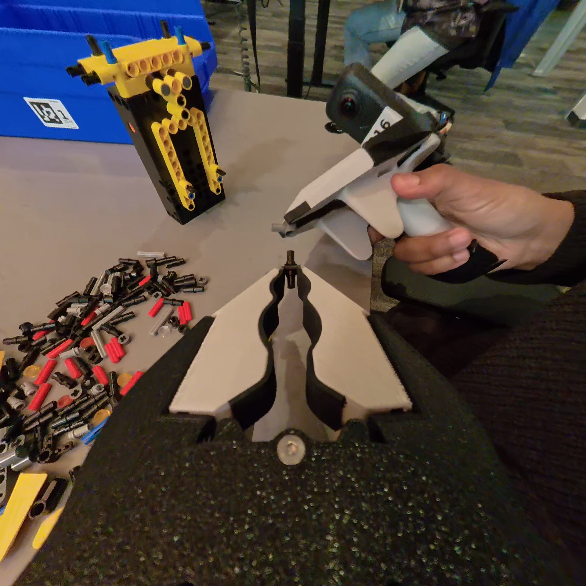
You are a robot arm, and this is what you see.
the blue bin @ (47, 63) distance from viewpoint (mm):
239
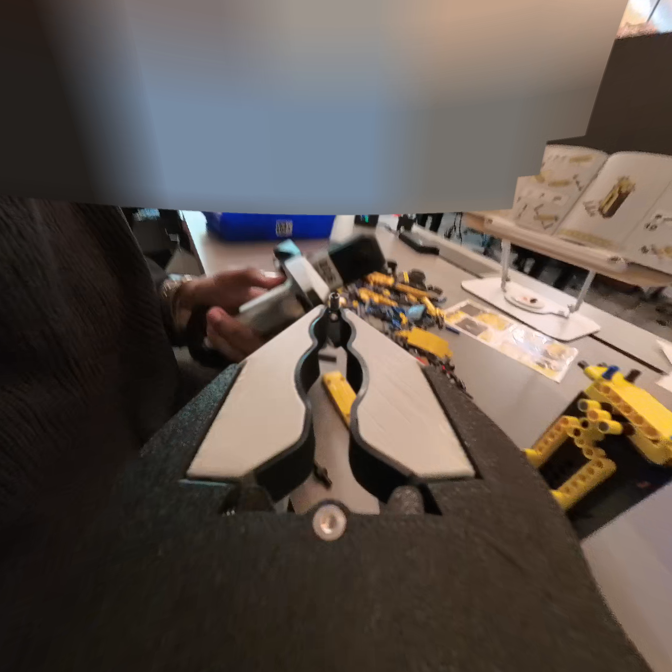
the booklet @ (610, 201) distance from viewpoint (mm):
410
